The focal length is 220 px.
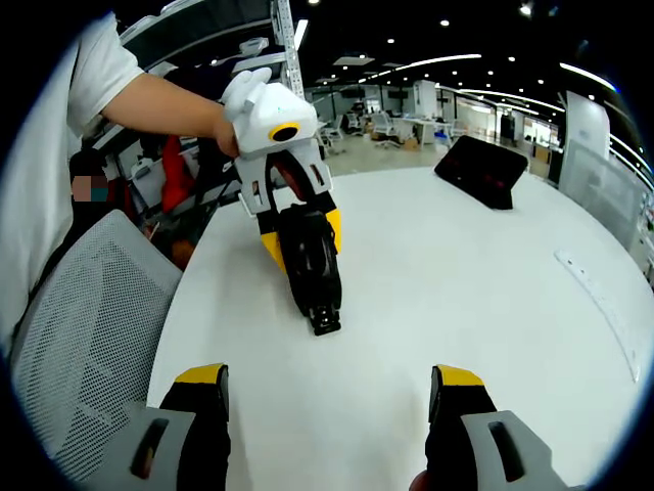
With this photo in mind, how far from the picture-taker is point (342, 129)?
452.9 centimetres

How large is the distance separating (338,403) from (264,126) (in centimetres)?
22.0

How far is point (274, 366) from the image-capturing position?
6.22 inches

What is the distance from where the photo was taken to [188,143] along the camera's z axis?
2.907 feet

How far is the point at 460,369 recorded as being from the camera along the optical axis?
9.0cm

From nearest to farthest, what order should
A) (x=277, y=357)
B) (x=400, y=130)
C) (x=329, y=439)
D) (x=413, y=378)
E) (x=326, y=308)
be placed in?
(x=329, y=439), (x=413, y=378), (x=277, y=357), (x=326, y=308), (x=400, y=130)

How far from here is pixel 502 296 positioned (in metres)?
0.173

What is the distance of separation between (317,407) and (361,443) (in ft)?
0.137

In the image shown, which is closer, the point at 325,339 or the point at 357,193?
the point at 325,339

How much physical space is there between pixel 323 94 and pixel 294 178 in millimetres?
5801

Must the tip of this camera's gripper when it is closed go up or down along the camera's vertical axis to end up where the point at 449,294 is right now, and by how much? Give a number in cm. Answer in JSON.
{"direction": "up", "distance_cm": 2.7}

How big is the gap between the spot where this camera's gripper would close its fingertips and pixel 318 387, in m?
0.039

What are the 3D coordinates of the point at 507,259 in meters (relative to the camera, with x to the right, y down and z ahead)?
(0.231, 0.000, 0.214)

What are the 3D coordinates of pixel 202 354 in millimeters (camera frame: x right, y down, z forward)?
(-125, 93, 171)

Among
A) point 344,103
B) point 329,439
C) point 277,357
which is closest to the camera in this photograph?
point 329,439

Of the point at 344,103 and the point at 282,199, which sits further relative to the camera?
the point at 344,103

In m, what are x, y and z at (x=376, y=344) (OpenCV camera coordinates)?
(0.038, 0.070, 0.166)

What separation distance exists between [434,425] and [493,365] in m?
0.112

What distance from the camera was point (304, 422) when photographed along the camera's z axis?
4.73 inches

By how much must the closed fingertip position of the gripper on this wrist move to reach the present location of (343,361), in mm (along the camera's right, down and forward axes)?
(6, 18, 32)

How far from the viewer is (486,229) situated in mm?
275

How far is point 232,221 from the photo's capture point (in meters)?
0.413

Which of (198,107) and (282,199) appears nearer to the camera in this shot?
(198,107)

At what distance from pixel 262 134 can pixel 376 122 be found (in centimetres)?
478.5

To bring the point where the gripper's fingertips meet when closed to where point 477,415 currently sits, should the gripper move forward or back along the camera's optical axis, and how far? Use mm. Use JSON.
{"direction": "back", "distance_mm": 72}

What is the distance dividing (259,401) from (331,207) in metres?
0.201

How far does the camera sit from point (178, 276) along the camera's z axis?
0.286m
